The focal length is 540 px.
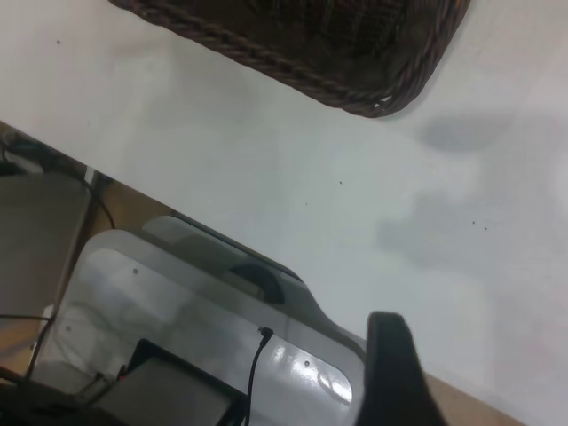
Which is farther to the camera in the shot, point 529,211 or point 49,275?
point 49,275

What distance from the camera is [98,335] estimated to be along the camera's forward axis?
87.6 cm

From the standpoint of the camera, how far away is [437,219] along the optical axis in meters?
0.423

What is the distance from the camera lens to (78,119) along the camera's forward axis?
487 millimetres

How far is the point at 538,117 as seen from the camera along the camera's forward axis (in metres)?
0.397

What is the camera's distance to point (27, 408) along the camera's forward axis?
546mm

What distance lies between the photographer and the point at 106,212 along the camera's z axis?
57.95 inches

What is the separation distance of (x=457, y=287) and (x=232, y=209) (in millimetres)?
194

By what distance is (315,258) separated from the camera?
17.77 inches

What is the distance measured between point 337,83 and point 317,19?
0.109 metres

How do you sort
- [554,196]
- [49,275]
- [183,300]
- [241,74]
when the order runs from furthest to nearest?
[49,275] > [183,300] > [241,74] > [554,196]

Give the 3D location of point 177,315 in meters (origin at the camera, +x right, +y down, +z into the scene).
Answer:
(-0.157, 0.152, 0.839)

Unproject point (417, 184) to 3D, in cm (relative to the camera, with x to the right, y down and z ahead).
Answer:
(10.8, -2.6, 42.4)

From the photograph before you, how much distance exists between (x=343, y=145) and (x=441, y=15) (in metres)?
0.141

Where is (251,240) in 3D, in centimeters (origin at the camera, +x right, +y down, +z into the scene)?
(-2.4, 1.9, 46.3)

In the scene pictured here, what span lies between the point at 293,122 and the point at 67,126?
0.683 feet

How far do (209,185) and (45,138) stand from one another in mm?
163

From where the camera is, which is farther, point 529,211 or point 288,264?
point 288,264

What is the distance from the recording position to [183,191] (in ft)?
1.549

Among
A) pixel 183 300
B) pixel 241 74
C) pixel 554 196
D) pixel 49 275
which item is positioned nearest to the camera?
pixel 554 196

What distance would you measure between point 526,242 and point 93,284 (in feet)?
2.200

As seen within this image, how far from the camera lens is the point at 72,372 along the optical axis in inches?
34.76
